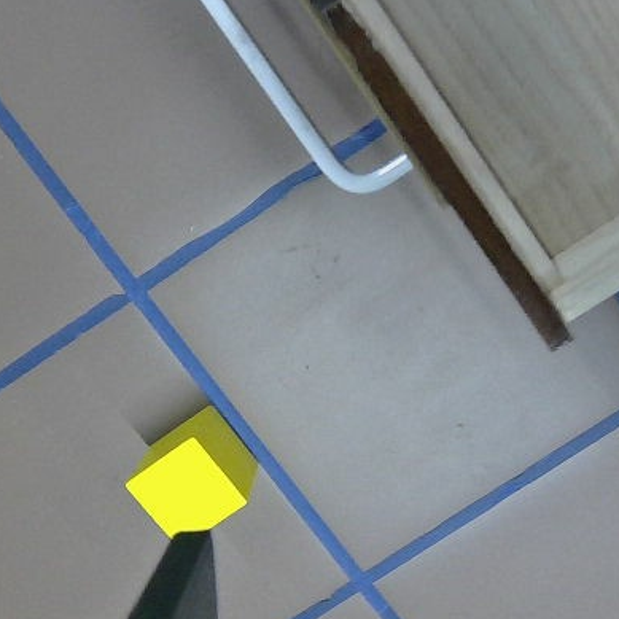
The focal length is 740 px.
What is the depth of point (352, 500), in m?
0.473
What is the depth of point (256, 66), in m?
0.278
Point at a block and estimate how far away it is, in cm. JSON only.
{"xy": [193, 478], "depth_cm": 41.2}
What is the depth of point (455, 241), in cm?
44.3
